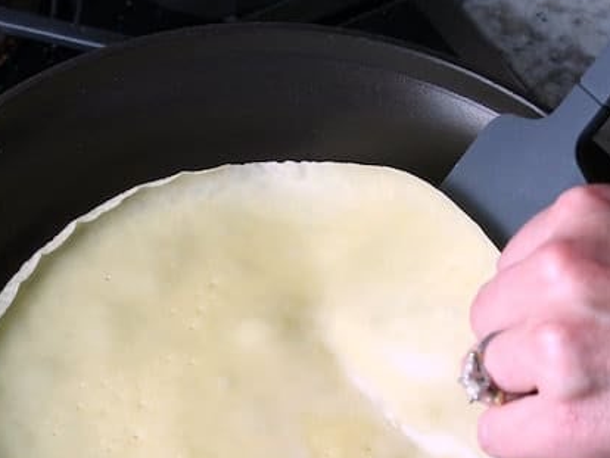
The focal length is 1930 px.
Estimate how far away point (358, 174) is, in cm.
74.6
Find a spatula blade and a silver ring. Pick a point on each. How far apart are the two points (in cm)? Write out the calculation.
Spatula blade: at (517, 168), depth ≈ 70.7 cm
Silver ring: at (482, 377), depth ≈ 64.4 cm
Offset in the image plane ≈ 8.0 cm
Depth offset = 70.7 - 64.4 = 6.3 cm
Distance = √(offset in the image plane² + depth offset²) = √(8.0² + 6.3²) = 10.2 cm
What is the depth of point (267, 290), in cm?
72.6
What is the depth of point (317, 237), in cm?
73.7
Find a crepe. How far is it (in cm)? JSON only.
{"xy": [249, 449], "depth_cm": 69.2}
